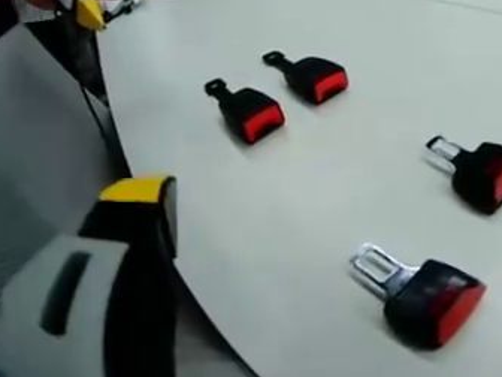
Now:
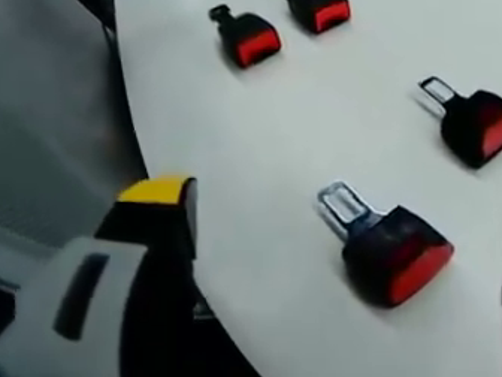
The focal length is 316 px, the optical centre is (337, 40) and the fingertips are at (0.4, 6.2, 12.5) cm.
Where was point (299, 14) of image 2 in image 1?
[297, 85]
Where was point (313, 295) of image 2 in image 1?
[357, 349]
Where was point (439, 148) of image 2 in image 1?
[454, 202]
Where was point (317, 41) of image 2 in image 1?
[318, 111]
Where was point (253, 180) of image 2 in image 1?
[281, 253]
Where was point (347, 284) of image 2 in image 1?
[390, 336]
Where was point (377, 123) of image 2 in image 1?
[392, 186]
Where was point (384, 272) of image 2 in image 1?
[427, 320]
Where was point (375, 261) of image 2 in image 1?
[417, 312]
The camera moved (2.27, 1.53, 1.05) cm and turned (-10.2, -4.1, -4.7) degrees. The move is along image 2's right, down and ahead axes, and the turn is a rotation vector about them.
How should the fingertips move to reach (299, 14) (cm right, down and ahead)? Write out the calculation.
In image 1: (297, 85)
Lens distortion: small
Corrected for the turn = (297, 85) rotated by (10.2, 4.1, 4.7) degrees = (319, 26)
Shift in x = 319 − 299 = 20 px
Pixels from centre = 319 − 337 = -18 px
Depth = (focal length × move right − pixels from centre × move ahead) ÷ shift = (316 × 2.27 − (-18) × 1.05) ÷ 20 = (717.32 − (-18.9)) ÷ 20 = 736.22 ÷ 20 = 36.8 cm
Right of the camera = (x − centre x) × depth ÷ focal length = (299 − 337) × 36.8 ÷ 316 = -4.4 cm
Down from the camera = (y − centre y) × depth ÷ focal length = (14 − 40) × 36.8 ÷ 316 = -3.0 cm
Offset = (right, down, depth) − fingertips = (-4.4, -3.0, 36.8) − (0.4, 6.2, 12.5) = (-4.8, -9.2, 24.3) cm
Between the fingers? no
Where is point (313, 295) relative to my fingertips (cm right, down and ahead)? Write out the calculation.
In image 1: (357, 349)
Lens distortion: too large to triangulate
Depth by eye ≈ 13.8 cm
Right of the camera ≈ -1.4 cm
Down from the camera ≈ 14.7 cm
Offset = (right, down, depth) − fingertips = (-1.4, 14.7, 13.8) − (0.4, 6.2, 12.5) = (-1.8, 8.5, 1.3) cm
Between the fingers? no
